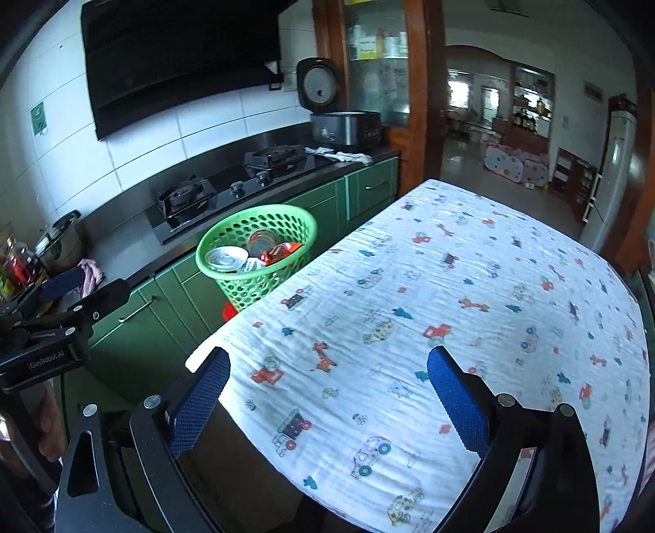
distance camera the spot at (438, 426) About 225 millimetres.
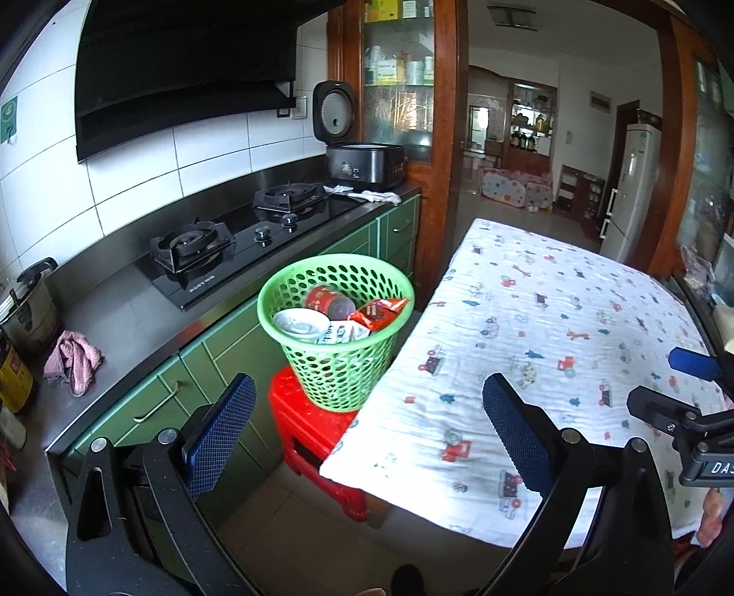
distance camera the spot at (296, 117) About 1076 millimetres.
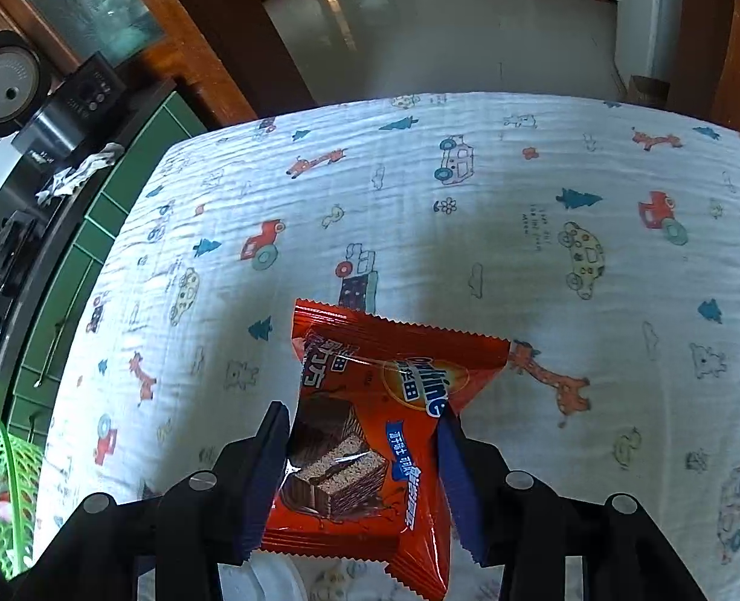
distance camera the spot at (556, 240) About 200 millimetres.
